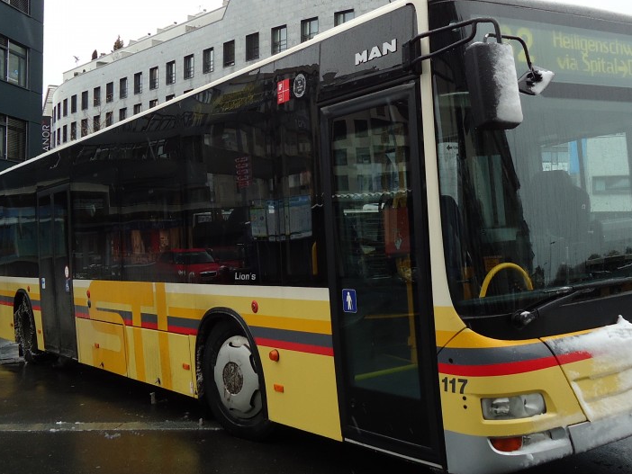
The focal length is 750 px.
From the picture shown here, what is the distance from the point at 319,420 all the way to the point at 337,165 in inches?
70.0

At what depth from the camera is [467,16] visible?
4.19m

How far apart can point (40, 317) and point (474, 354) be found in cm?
823

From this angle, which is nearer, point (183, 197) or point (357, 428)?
point (357, 428)

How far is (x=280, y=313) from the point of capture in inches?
221

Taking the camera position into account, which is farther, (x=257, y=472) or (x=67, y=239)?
(x=67, y=239)

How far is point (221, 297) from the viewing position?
641 centimetres

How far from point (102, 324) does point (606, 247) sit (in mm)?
6128

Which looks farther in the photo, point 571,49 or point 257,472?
point 257,472

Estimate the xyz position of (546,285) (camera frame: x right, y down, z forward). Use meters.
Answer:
(1.28, 0.27, 4.10)

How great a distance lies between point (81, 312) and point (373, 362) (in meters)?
5.56

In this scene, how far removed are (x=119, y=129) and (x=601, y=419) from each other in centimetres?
609

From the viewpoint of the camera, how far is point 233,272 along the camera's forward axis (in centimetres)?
623

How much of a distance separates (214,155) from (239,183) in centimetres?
53

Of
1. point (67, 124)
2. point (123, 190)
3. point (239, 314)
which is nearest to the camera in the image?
point (239, 314)

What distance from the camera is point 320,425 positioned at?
17.3ft

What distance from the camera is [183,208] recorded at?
697cm

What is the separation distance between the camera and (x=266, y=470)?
5.68 m

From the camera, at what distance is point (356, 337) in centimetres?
488

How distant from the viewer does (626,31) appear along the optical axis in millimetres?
4786

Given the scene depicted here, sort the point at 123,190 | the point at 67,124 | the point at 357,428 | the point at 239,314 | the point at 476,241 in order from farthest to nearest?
the point at 67,124
the point at 123,190
the point at 239,314
the point at 357,428
the point at 476,241

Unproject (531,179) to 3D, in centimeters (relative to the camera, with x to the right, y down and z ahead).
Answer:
(121, -32, 414)

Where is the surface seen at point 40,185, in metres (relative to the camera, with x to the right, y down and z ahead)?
(-3.79, -0.72, 10.54)
